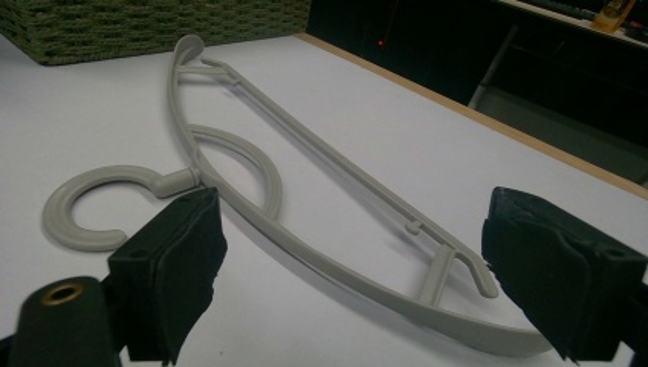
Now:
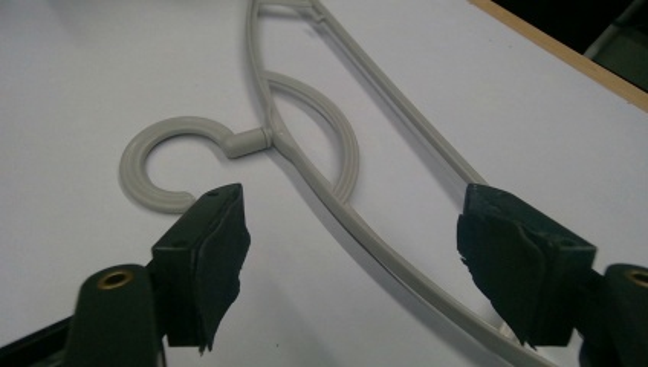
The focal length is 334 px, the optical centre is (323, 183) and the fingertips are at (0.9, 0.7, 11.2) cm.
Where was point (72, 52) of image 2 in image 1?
out of view
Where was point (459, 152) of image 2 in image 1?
[371, 176]
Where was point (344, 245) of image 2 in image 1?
[276, 257]
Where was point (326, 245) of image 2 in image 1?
[259, 259]
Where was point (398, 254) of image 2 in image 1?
[326, 256]
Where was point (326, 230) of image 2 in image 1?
[258, 246]
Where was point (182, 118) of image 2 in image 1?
[108, 168]
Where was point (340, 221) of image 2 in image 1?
[269, 237]
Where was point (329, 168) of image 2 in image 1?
[256, 197]
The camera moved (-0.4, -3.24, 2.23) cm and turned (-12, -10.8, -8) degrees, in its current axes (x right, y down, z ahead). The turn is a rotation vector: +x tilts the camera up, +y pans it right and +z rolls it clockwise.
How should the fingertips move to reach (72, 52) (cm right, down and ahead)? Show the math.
Match in image 1: out of view, so can't triangulate
Estimated depth ≈ 22.9 cm
Right of the camera ≈ -17.4 cm
Down from the camera ≈ -9.1 cm
Offset = (right, down, depth) - fingertips = (-17.4, -9.1, 22.9) - (0.9, 0.7, 11.2) = (-18.3, -9.8, 11.7) cm
Would closing now pinch that exact spot? no
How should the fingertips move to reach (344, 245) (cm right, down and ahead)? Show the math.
Match in image 1: (276, 257)
Lens distortion: small
With the camera's turn undone = (276, 257) rotated by (12, 10.8, 8) degrees = (335, 183)
Shift in y = 183 - 245 = -62 px
Pixels from centre = 183 - 183 = 0 px
Depth = (focal length · move down - pixels from centre · move ahead) / shift = (334 · (-3.24) - 0 · 2.23) / (-62) = (-1082.16 - 0) / (-62) = -1082.16 / (-62) = 17.5 cm
Right of the camera = (x - centre x) · depth / focal length = (344 - 323) · 17.5 / 334 = 1.1 cm
Down from the camera = (y - centre y) · depth / focal length = (245 - 183) · 17.5 / 334 = 3.2 cm
Offset = (right, down, depth) - fingertips = (1.1, 3.2, 17.5) - (0.9, 0.7, 11.2) = (0.2, 2.5, 6.3) cm
Would closing now pinch that exact spot? no
